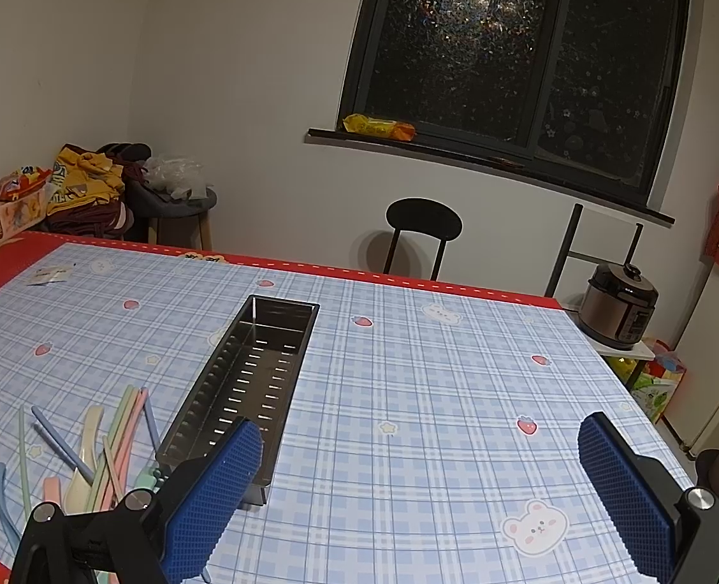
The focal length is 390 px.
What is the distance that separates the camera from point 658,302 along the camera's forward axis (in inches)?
59.57

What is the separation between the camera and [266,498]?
0.924 feet

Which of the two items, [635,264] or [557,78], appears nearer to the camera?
[557,78]

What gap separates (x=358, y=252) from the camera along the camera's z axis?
1.48m

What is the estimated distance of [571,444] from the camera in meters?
0.37

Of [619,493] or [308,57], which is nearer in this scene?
[619,493]

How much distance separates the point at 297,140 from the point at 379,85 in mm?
366

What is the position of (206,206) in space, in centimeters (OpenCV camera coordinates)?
(-51.8, -28.6, 123.0)

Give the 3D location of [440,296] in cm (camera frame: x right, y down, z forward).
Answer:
(14.2, 0.7, 68.2)

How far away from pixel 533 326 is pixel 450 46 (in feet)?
3.82

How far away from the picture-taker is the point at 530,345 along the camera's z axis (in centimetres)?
56.5

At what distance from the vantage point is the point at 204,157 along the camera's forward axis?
4.354ft

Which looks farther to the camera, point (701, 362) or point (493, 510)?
point (701, 362)

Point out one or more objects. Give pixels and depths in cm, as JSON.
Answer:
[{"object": "steel tray", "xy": [254, 379], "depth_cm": 42.3}, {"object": "checked blue cloth", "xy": [450, 391], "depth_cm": 44.6}, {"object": "rice cooker", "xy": [619, 305], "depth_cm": 112.7}]

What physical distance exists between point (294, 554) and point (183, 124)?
4.768 feet

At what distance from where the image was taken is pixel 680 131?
46.43 inches

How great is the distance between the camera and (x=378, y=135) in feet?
4.19

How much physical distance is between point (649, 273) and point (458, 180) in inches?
40.61
